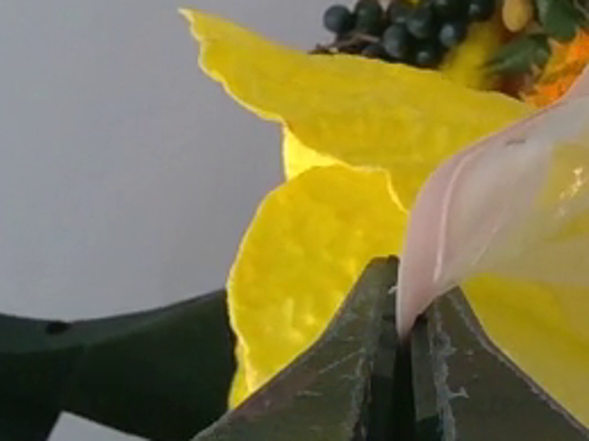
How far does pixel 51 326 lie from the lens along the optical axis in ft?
1.121

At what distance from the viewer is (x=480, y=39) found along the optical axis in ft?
1.784

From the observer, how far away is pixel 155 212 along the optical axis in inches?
29.78

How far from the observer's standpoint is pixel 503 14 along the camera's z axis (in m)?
0.535

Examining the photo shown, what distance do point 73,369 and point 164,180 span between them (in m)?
0.435

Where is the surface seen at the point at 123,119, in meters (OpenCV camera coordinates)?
(-0.121, -0.075, 0.735)

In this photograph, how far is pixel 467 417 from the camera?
8.8 cm

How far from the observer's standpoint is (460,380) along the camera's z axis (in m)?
0.096

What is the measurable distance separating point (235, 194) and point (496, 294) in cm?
62.5

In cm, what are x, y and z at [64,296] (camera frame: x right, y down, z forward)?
(-16.1, 5.3, 74.1)

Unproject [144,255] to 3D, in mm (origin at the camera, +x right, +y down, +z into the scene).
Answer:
(-108, 25, 759)

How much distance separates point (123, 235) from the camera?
2.462 ft

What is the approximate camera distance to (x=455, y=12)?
0.544m

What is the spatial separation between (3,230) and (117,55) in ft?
0.475

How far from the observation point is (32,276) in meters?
0.730
